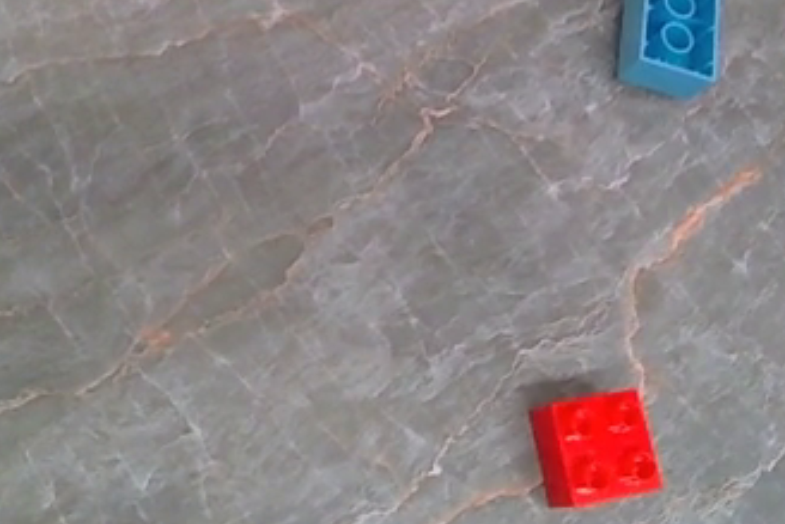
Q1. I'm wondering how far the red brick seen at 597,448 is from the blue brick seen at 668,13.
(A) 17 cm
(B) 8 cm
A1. A

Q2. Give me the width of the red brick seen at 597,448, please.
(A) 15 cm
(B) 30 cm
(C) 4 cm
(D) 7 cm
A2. C

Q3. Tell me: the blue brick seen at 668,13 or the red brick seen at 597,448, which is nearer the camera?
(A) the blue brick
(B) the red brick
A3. B

